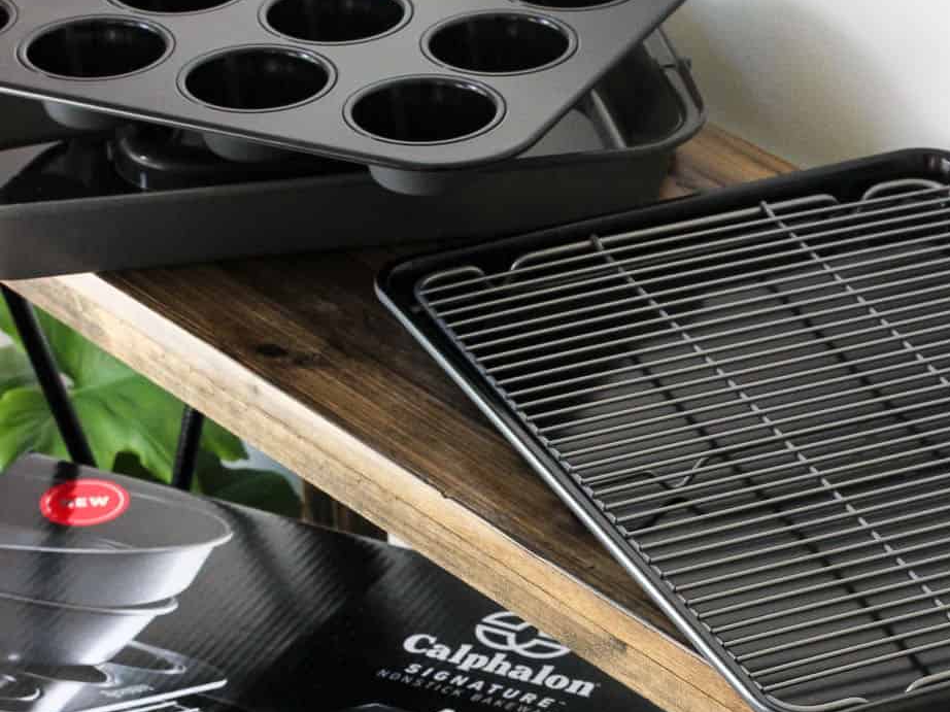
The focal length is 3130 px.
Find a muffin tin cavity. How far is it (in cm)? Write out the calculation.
Location: (257, 77)
Edge pixels: (185, 80), (334, 74)
Apparent size = √((334 − 185)² + (80 − 74)²) = 149 px
True size ≈ 6.8 cm
Distance = focal length × true size ÷ apparent size = 3130 × 6.8 ÷ 149 = 142.8 cm
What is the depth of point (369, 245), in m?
1.456
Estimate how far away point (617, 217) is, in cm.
142.4
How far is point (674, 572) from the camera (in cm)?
124.4
